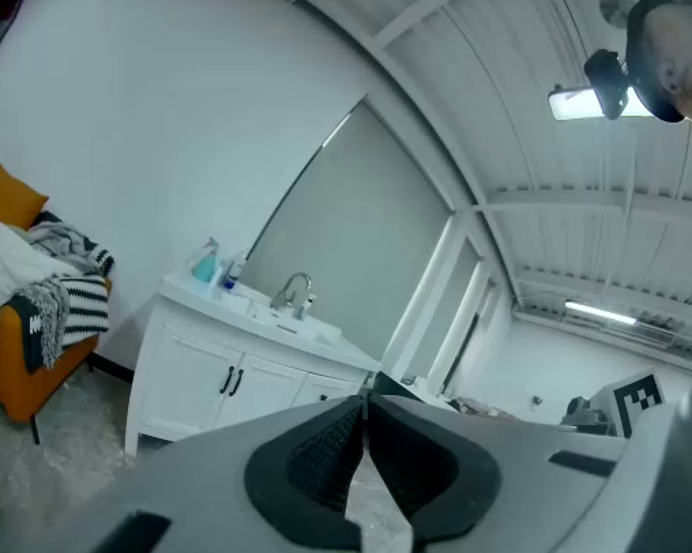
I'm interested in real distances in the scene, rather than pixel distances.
Measure how far the spot at pixel (x=350, y=379) and the spot at pixel (x=501, y=362) are from each other.
Answer:
Roughly 4.25 metres.
Measure how far the spot at pixel (x=495, y=377) and the spot at pixel (x=545, y=247) are from each other.
Answer:
Roughly 2.81 metres.
Measure how far the spot at pixel (x=269, y=194) and the spot at pixel (x=346, y=368) are from each other.
Answer:
Roughly 1.03 metres.
Which is further off, the spot at pixel (x=350, y=379) or the spot at pixel (x=437, y=357)?
Answer:
The spot at pixel (x=437, y=357).
quick q: the spot at pixel (x=545, y=247) under 1.5 metres from the cam? (Y/N)
Answer:
N.
Which lies at a shorter distance from the camera: the spot at pixel (x=346, y=368) or the spot at pixel (x=495, y=377)?
Answer:
The spot at pixel (x=346, y=368).
How far does the spot at pixel (x=501, y=362) lie from the point of view of this shot?
Answer:
Roughly 3.41 metres.
From where this photo was taken, how far away is the spot at pixel (x=269, y=194)?
Answer:
Roughly 1.11 metres.
